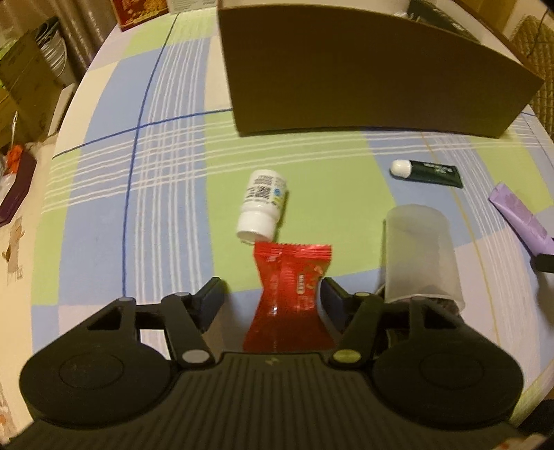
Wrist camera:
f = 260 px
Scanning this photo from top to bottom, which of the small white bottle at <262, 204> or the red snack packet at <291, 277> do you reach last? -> The red snack packet
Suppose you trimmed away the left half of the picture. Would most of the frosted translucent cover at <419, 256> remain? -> Yes
